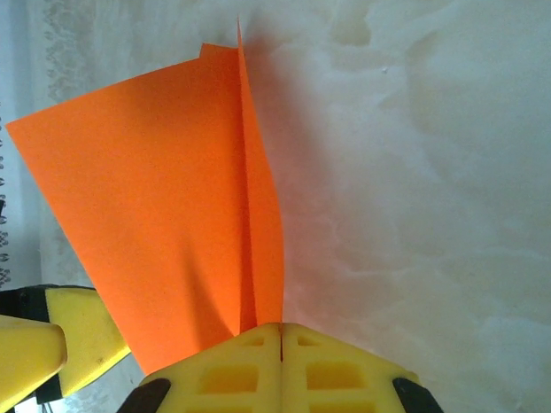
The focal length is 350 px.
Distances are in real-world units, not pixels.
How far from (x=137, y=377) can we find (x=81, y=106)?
198 millimetres

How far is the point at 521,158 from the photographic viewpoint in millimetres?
67

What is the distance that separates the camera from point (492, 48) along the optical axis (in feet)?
0.230

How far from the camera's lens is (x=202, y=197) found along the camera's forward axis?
115 mm

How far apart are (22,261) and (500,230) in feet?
2.193

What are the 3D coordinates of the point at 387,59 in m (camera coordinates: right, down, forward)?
(0.028, -0.037, 0.087)

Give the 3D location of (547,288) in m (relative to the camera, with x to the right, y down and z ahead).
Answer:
(0.052, 0.016, 0.065)

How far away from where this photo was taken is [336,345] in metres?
0.076

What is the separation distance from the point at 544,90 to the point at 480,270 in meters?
0.037

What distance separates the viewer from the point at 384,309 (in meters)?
0.091

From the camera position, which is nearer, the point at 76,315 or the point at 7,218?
the point at 76,315

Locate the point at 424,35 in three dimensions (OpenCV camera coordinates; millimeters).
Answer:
(34, -40, 80)

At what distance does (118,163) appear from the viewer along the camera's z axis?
0.109 meters

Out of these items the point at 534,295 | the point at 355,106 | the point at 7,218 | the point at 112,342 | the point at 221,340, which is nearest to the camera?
the point at 534,295

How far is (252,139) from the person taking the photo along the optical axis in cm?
11.0

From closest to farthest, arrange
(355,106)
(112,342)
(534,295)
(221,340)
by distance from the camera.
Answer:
(534,295) → (355,106) → (221,340) → (112,342)

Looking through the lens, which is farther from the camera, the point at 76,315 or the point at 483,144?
the point at 76,315

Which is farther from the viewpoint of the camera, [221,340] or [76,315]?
[76,315]

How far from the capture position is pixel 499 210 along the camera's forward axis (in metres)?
0.070

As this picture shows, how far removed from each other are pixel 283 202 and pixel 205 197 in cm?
2.6

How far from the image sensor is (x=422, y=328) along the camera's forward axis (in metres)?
0.083

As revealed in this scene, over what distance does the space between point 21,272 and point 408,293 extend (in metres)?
0.650

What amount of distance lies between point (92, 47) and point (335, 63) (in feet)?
0.826
